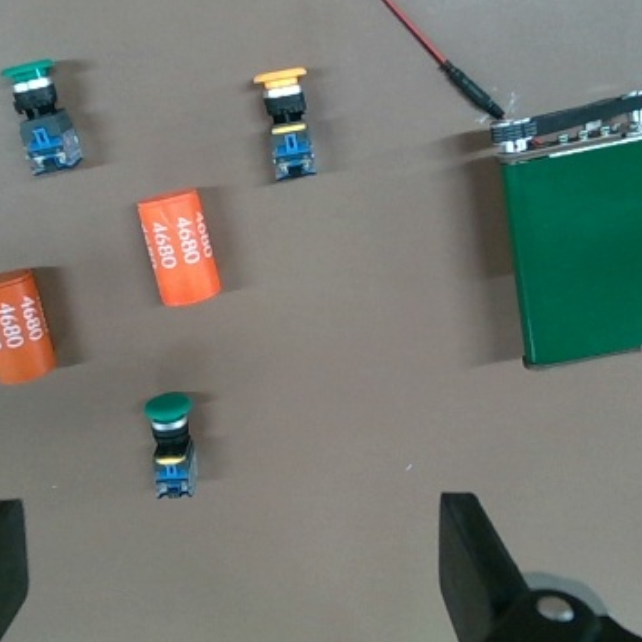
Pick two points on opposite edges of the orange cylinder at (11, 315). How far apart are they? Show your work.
True size ≈ 8.3 cm
Endpoints: (1, 275), (29, 380)
Apparent size = sqrt((29 - 1)^2 + (380 - 275)^2) = 109 px
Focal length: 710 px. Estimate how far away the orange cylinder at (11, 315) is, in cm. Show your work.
Depth = focal length * true size / apparent size = 710 * 8.3 / 109 = 54.1 cm
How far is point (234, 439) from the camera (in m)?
0.593
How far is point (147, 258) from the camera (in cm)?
56.0
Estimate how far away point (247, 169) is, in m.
0.545
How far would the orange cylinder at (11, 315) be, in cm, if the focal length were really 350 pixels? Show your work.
Depth = focal length * true size / apparent size = 350 * 8.3 / 109 = 26.7 cm
